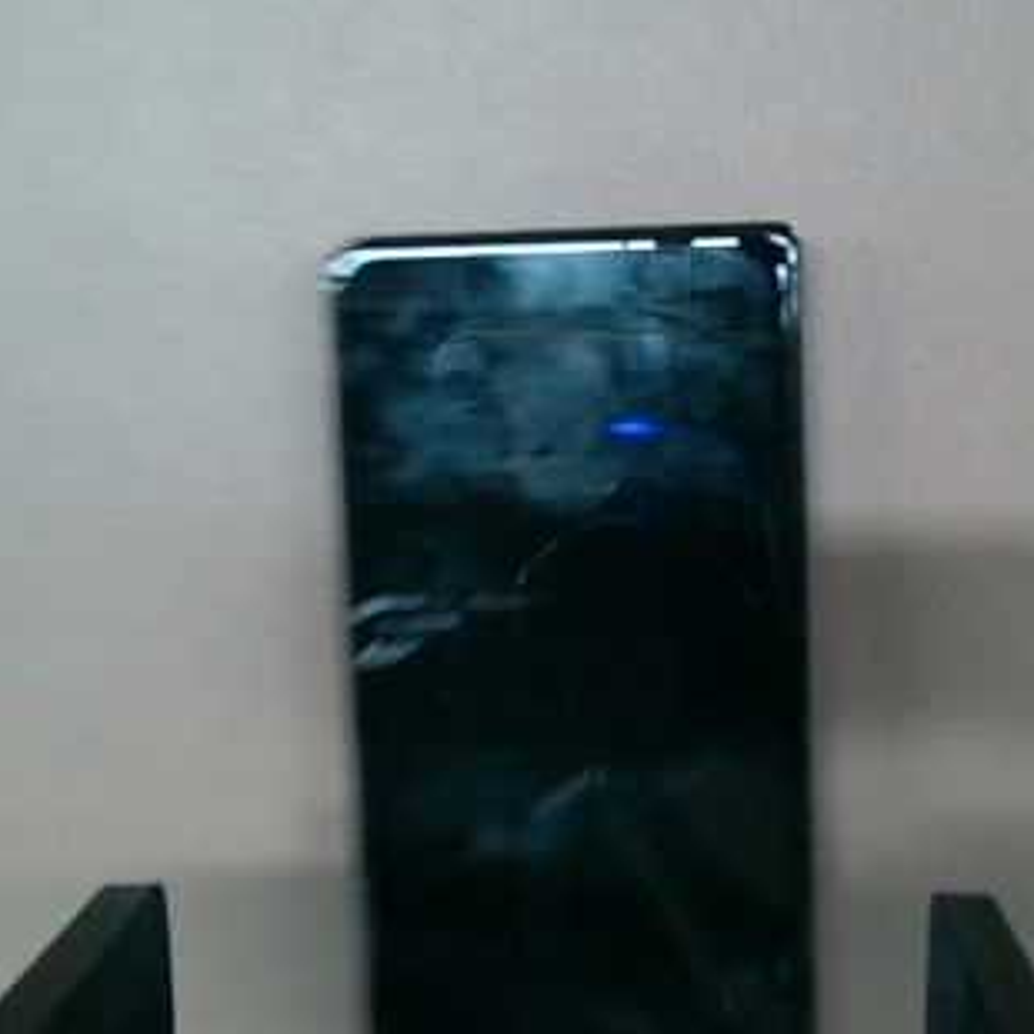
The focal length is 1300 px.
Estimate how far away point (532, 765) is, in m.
0.198
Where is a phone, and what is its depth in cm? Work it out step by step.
Position in the image: (575, 481)
Opposite edges: (359, 728), (806, 717)
Size in pixels = √((806 - 359)² + (728 - 717)²) = 447 px
Physical size ≈ 6.9 cm
Distance from the camera = focal length · physical size / size in pixels = 1300 · 6.9 / 447 = 20.1 cm
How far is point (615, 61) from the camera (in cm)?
20.1
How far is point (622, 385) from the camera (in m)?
0.193
